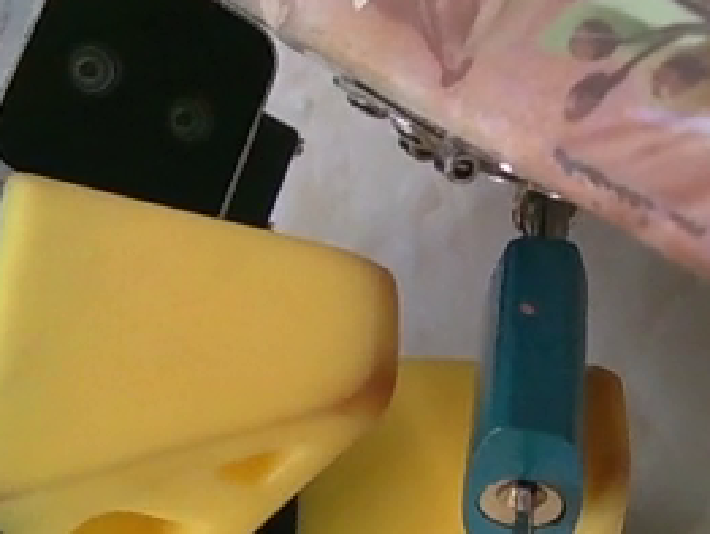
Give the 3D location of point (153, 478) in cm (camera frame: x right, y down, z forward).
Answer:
(-1.6, 1.7, 9.1)

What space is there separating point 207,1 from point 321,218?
158 millimetres

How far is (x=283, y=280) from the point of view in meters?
0.096

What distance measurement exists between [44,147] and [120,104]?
14mm

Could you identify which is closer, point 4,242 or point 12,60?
point 4,242

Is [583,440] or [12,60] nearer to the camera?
[583,440]

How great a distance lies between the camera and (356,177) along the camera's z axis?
323 mm

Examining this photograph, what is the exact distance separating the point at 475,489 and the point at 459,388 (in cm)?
2.9

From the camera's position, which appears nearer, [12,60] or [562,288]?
[562,288]

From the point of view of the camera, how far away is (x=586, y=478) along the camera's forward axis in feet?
0.364

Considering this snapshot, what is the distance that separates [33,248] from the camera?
0.098 meters

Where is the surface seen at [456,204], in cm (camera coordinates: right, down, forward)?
(2.5, -1.5, 25.9)

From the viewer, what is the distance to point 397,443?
0.140m

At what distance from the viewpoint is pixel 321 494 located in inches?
5.84

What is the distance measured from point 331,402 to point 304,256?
14mm

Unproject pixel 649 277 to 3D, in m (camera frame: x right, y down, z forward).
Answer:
(0.052, 0.002, 0.185)

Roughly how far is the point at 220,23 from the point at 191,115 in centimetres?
1.7

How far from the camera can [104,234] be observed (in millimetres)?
99

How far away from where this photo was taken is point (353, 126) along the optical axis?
33.9 centimetres

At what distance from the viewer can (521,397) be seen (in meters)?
0.106
